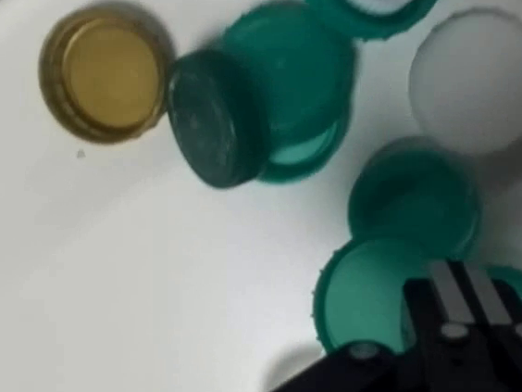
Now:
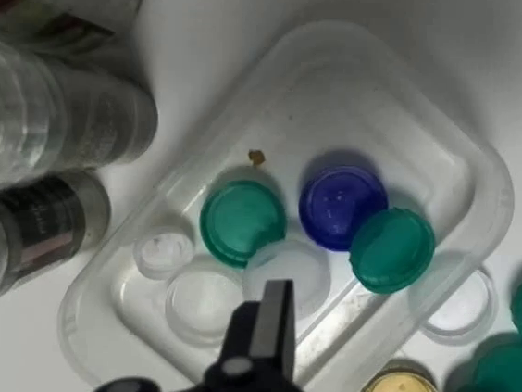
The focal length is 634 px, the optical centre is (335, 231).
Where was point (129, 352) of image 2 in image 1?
out of view
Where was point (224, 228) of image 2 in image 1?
out of view
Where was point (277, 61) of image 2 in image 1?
out of view
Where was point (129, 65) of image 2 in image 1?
out of view
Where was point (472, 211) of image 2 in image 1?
out of view
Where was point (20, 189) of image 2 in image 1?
out of view
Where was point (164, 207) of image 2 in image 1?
out of view
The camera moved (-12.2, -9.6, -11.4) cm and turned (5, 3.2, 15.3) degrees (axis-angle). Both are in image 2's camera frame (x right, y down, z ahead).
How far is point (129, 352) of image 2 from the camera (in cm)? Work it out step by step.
Same point in image 1: out of view, so can't triangulate
Estimated depth ≈ 31.2 cm
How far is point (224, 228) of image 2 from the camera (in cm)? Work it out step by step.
Same point in image 1: out of view, so can't triangulate
Estimated depth ≈ 29.1 cm
